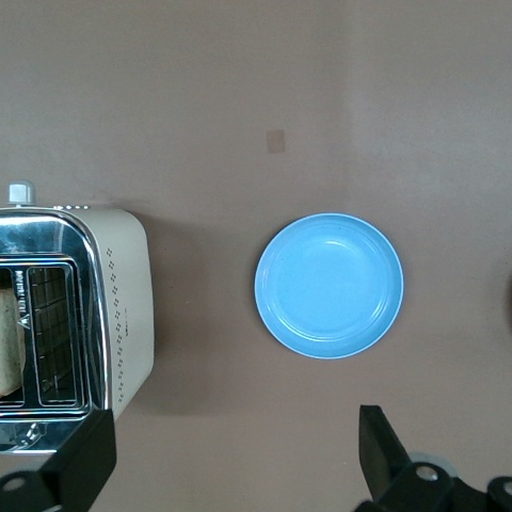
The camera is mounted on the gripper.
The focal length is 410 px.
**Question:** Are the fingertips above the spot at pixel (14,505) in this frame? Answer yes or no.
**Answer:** yes

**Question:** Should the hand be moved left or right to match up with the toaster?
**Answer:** left

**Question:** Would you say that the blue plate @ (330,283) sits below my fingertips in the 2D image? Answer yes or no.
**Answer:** no

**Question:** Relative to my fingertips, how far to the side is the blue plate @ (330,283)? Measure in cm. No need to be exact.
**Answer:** right 10 centimetres

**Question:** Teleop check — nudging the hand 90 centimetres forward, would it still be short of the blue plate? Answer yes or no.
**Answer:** no

